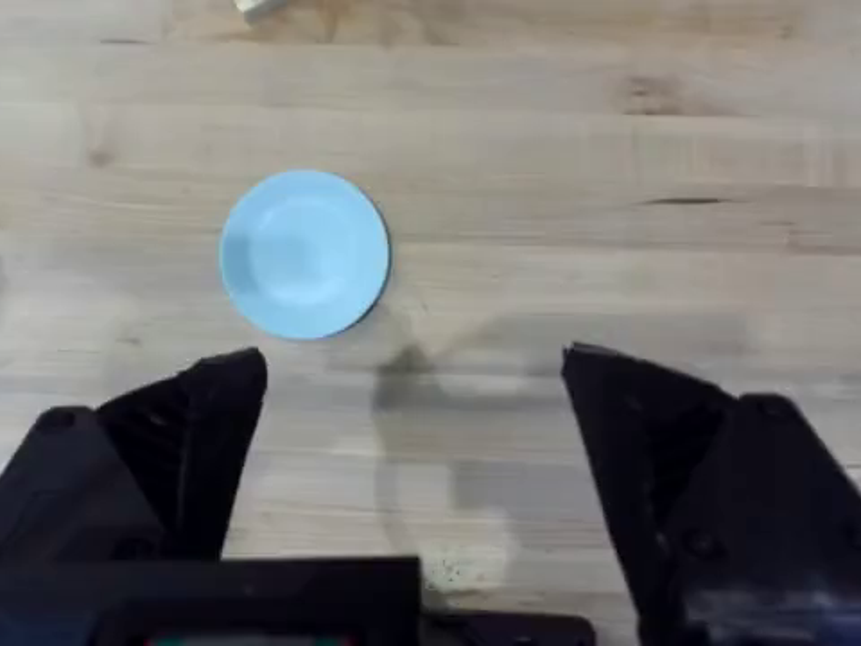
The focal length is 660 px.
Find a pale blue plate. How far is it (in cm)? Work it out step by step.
Position in the image: (304, 250)
Edges: (221, 254), (388, 254)
Size in the image = 388 - 221 = 167 px
True size ≈ 11.5 cm
Depth = focal length · true size / size in the image = 660 · 11.5 / 167 = 45.4 cm
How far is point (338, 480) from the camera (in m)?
0.444
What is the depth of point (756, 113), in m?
0.443
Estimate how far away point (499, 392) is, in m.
0.442
